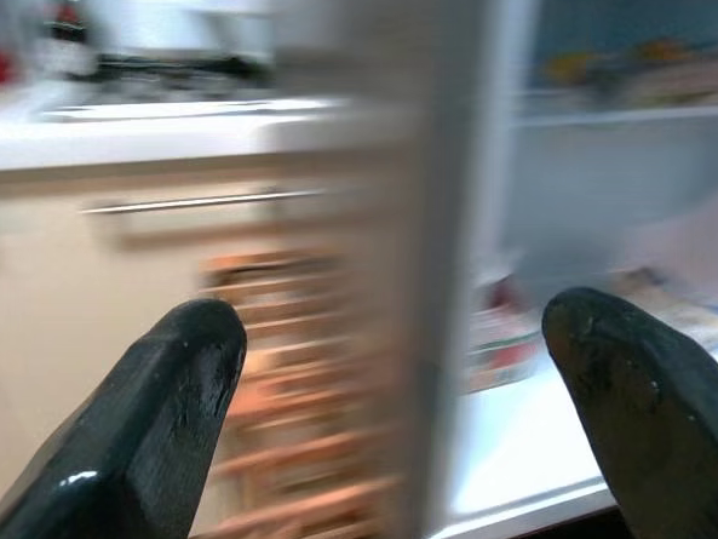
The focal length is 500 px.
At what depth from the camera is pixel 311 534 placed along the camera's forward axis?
0.959 ft

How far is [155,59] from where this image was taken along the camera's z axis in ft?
2.65

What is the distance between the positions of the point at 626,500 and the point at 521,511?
217 millimetres

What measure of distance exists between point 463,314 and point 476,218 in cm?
3.9

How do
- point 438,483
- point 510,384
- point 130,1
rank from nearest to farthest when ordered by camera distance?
1. point 438,483
2. point 510,384
3. point 130,1

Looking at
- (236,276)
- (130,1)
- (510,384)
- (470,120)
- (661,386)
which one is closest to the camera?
(661,386)

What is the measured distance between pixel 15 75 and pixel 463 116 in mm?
929

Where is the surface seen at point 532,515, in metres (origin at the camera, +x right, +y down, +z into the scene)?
(0.094, 0.134, 0.266)

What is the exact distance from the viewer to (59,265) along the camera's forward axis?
0.55 m

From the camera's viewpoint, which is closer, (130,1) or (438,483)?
(438,483)

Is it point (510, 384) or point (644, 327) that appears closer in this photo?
point (644, 327)

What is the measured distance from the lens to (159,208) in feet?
1.81

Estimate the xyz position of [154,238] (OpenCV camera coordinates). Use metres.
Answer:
(-0.236, -0.036, 0.568)

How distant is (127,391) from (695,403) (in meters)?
0.07

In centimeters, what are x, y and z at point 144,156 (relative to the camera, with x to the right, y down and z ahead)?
(-23.1, -12.1, 52.9)

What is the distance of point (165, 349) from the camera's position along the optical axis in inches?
2.89

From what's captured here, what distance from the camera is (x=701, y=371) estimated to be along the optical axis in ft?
0.22

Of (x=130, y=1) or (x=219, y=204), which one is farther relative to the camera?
(x=130, y=1)

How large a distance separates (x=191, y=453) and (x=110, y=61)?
35.40 inches

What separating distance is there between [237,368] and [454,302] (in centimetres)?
10.9

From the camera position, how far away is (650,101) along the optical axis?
0.970 feet

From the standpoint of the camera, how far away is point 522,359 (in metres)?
0.32

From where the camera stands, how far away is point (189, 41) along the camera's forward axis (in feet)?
2.80
